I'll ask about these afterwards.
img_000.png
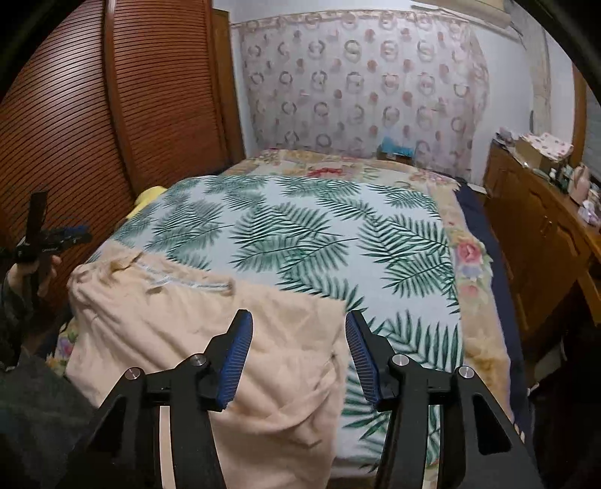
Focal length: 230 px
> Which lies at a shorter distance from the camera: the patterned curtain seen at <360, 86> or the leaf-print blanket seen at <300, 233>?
the leaf-print blanket
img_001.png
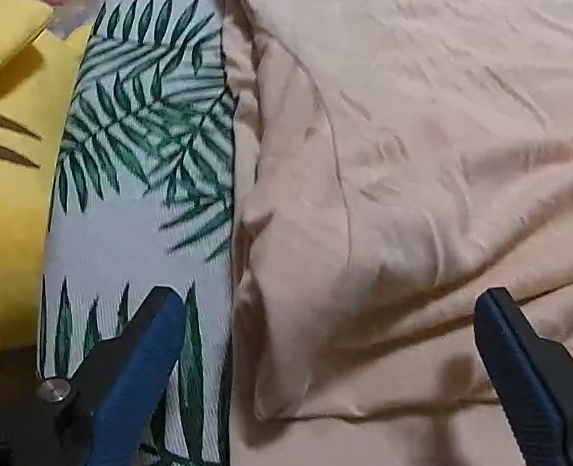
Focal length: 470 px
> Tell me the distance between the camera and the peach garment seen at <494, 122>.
about 18.4 centimeters
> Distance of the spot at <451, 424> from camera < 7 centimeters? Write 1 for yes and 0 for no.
0
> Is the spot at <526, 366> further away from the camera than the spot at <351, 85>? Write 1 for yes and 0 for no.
0
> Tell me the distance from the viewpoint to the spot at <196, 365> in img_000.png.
about 7.2 centimeters
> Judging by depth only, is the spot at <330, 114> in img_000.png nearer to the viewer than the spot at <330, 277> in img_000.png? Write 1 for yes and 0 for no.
0
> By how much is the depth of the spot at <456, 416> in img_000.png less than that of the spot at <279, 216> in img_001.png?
8.4 centimeters
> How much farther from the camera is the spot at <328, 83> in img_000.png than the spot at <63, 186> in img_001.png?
147.7 centimeters
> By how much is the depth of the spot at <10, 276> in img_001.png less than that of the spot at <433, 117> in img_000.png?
122.3 centimeters
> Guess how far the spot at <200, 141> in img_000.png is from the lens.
about 115.7 centimeters
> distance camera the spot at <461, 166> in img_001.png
about 15.9 centimeters
